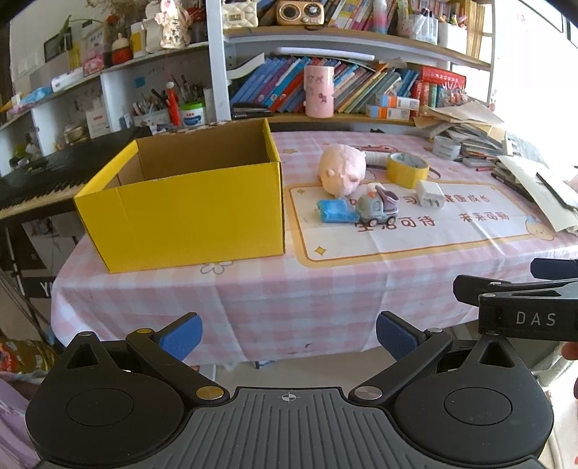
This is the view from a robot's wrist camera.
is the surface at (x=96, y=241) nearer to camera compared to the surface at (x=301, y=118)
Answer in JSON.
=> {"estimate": true}
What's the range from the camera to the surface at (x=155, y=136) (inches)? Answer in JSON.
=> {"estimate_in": 15.2}
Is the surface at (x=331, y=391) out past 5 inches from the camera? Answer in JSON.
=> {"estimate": false}
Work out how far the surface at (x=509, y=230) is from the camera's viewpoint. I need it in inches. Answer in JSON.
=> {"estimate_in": 14.2}
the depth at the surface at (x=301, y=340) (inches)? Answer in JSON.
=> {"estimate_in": 14.6}
